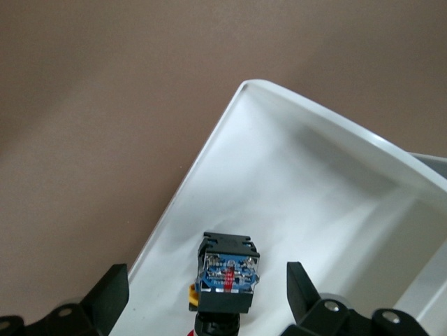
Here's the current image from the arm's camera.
Is the target, the button at <227, 273>, left or right of where the fingers are? Reply in plain English.
That's right.
